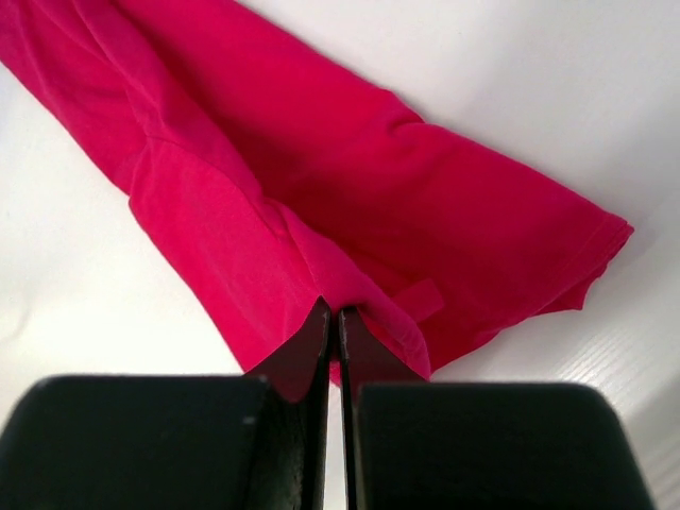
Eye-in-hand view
Need depth of point (400, 34) from the camera. Answer in a sentence.
=> Relative to the camera, point (400, 34) sits at a depth of 24.1 centimetres.
Which is closer to where the photo was taken from, the fabric at (425, 181) or point (587, 215)? Answer in a sentence.
=> In the depth comparison of the fabric at (425, 181) and point (587, 215), the closer one is point (587, 215).
Estimate how far from the lens point (21, 389) is. Answer in a sentence.
=> The distance from the camera to point (21, 389) comes out to 42.1 centimetres.
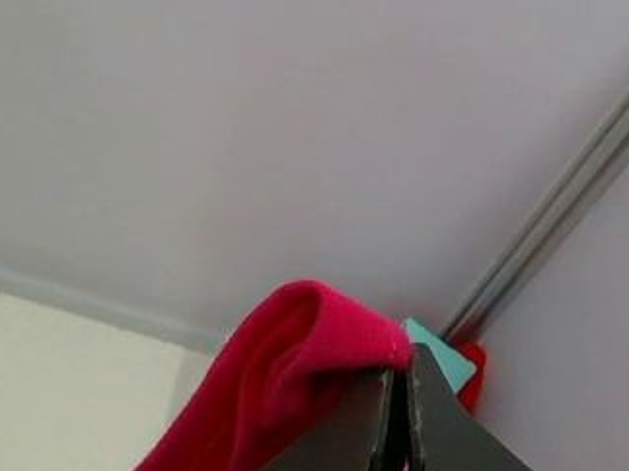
Need depth of the cloth at (273, 372) from the camera. Answer in a sentence.
=> Relative to the camera, the cloth at (273, 372) sits at a depth of 11.5 centimetres.
Which is closer to where the photo was taken from, point (148, 294) or point (400, 355)? Answer in a sentence.
=> In the depth comparison of point (148, 294) and point (400, 355), the closer one is point (400, 355).
Estimate how far from the lens point (185, 322) is. Answer in a sentence.
=> The distance from the camera to point (185, 322) comes out to 88.6 centimetres.
